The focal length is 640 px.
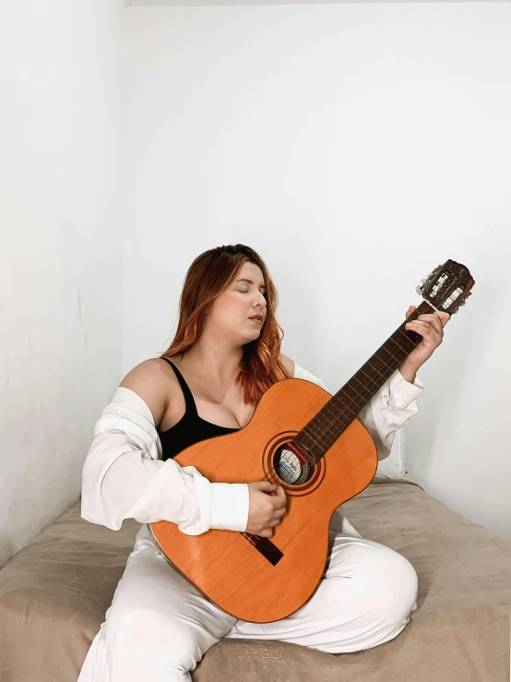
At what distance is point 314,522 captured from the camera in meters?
1.36

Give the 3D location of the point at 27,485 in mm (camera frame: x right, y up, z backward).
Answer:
(-684, -434, -1913)

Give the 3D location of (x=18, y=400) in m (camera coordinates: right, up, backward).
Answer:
(-0.68, -0.17, -1.82)

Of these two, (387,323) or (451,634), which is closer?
(451,634)

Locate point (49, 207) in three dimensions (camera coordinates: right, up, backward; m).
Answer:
(-0.66, 0.43, -2.04)

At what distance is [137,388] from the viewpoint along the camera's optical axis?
4.76 feet

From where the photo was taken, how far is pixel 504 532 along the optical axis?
3.02 metres

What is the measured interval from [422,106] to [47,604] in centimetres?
260

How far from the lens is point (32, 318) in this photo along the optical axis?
6.29 ft

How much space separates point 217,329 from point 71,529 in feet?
2.82

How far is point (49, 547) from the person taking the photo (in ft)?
5.91

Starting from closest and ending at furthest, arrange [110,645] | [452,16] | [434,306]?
[110,645]
[434,306]
[452,16]

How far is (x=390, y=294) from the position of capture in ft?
9.82

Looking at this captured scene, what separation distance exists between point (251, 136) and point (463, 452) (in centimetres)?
180

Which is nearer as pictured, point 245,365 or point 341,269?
point 245,365

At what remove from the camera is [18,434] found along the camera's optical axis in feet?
6.01

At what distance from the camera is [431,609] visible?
55.1 inches

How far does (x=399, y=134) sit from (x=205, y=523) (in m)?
2.29

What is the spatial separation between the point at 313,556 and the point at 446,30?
2607 mm

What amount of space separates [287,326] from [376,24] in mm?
1467

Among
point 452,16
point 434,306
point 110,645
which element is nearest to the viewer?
point 110,645

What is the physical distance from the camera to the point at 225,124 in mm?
3010
